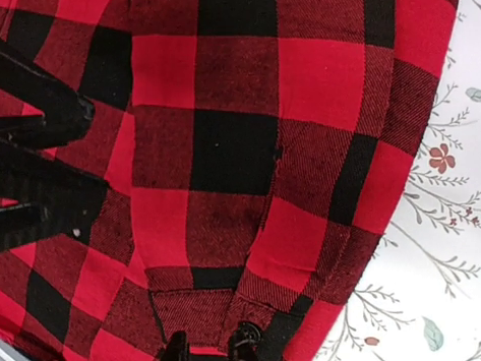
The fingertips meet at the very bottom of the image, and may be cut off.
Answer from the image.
How far forward of the tool tip is the cloth at (229, 224), along the tool axis? (in m)
Answer: Along the gripper's pointing direction, the cloth at (229, 224) lies ahead of the fingertips by 0.063 metres.
Tell me the distance from the viewpoint to the black button at (249, 331). (in m)
Answer: The camera is separated from the black button at (249, 331) by 0.148 metres.
How far is the black button at (249, 331) laterally from where the fingertips are? (in m)
Answer: The lateral move that lines the hand up with the black button at (249, 331) is 0.020 metres to the right.
From the wrist camera, does the cloth at (229, 224) show up left or right of the gripper?
Answer: Relative to the gripper, the cloth at (229, 224) is on the right.
